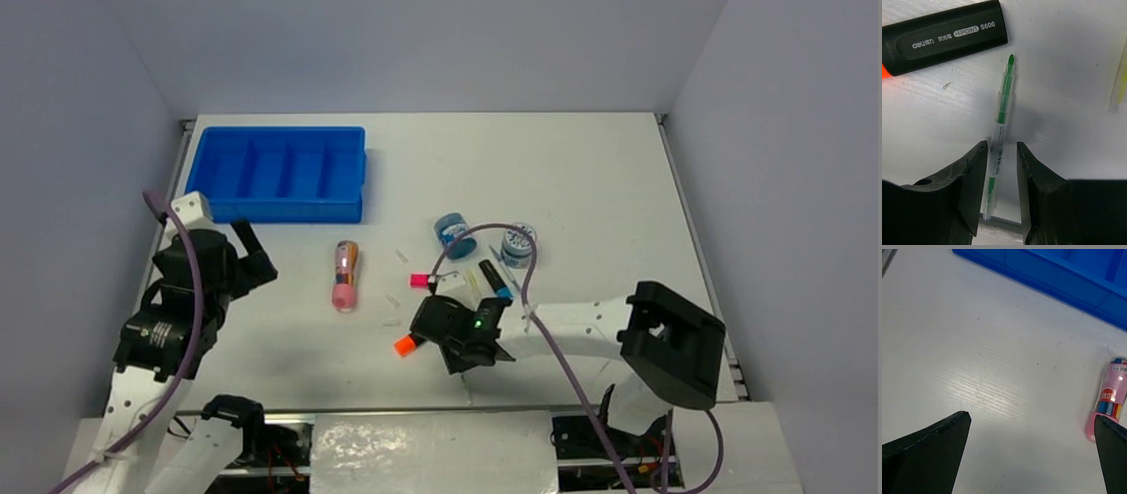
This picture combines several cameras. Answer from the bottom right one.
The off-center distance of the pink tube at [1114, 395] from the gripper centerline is 11.5 centimeters to the right.
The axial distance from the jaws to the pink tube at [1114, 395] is 13.3 centimeters.
